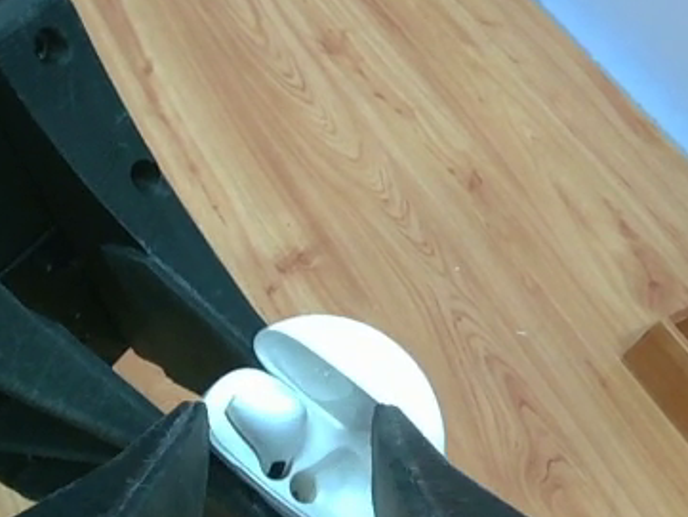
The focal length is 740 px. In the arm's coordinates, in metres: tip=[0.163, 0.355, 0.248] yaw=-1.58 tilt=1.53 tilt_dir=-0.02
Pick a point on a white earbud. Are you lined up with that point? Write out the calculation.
White earbud: pixel (269, 414)
Where the gripper would land if lowered straight down: (284, 431)
Offset right in the image ≈ -0.003 m
Offset up in the image ≈ 0.004 m
Image right, in the arm's axes = (cos(yaw), sin(yaw)) = (cos(-1.58), sin(-1.58)) = (-0.009, -1.000)
Image up, in the arm's axes = (-sin(yaw), cos(yaw)) = (1.000, -0.009)
Move = offset right * image right + offset up * image up = -0.003 * (-0.009, -1.000) + 0.004 * (1.000, -0.009) = (0.004, 0.003) m
Goal = tip + move = (0.163, 0.355) + (0.004, 0.003) = (0.167, 0.358) m
Length of the move = sqrt(0.004^2 + 0.003^2) = 0.005 m
Lined up (within 0.02 m)? 0.005 < 0.02, so yes
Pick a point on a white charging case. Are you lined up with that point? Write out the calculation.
White charging case: pixel (340, 367)
Where the gripper would land if lowered straight down: (284, 431)
Offset right in the image ≈ 0.009 m
Offset up in the image ≈ 0.008 m
Image right, in the arm's axes = (cos(yaw), sin(yaw)) = (cos(-1.58), sin(-1.58)) = (-0.009, -1.000)
Image up, in the arm's axes = (-sin(yaw), cos(yaw)) = (1.000, -0.009)
Move = offset right * image right + offset up * image up = 0.009 * (-0.009, -1.000) + 0.008 * (1.000, -0.009) = (0.008, -0.009) m
Goal = tip + move = (0.163, 0.355) + (0.008, -0.009) = (0.171, 0.346) m
Length of the move = sqrt(0.008^2 + (-0.009)^2) = 0.012 m
Lined up (within 0.02 m)? 0.012 < 0.02, so yes
